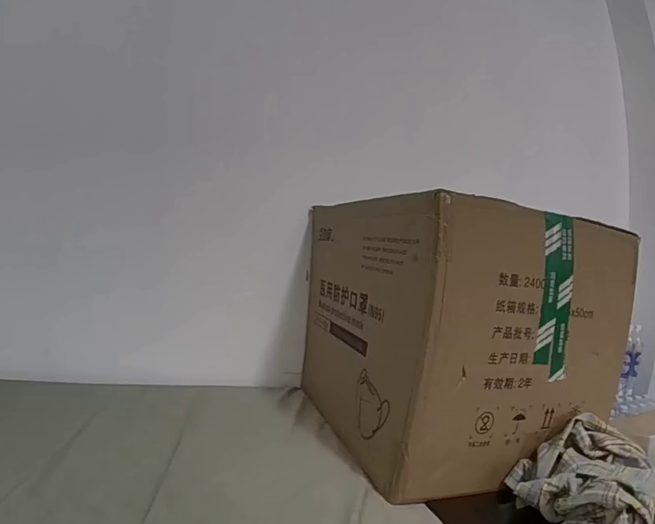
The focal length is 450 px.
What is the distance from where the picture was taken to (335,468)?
0.782 meters

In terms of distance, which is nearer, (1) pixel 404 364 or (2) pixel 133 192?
(1) pixel 404 364

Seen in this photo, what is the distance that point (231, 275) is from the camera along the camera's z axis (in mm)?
1166

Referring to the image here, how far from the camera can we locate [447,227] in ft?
2.209

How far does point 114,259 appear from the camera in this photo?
105.6 centimetres

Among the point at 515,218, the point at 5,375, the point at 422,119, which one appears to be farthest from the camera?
the point at 422,119

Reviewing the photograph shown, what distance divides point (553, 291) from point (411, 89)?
2.535ft

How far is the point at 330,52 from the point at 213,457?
42.04 inches

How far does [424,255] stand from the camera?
70.5 centimetres

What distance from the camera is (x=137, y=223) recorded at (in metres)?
1.070

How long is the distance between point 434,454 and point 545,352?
0.266 m

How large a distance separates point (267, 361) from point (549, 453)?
0.763m

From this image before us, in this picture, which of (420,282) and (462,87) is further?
(462,87)

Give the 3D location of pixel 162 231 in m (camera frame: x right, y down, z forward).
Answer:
(-0.413, -0.082, 1.095)

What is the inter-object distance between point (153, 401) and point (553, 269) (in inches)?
35.01

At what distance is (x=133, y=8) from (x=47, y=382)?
1.047 metres

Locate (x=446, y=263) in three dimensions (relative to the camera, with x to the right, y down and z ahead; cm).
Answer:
(17.8, -0.1, 67.6)

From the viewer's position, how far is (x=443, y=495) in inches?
28.27

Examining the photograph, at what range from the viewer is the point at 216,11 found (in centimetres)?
109.8

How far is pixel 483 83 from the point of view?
4.512 feet

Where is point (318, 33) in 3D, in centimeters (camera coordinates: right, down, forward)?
(1.6, -63.5, 119.3)

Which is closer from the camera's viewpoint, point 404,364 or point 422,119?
point 404,364

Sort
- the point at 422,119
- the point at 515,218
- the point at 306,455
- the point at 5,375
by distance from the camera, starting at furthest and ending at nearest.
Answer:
the point at 422,119
the point at 5,375
the point at 306,455
the point at 515,218
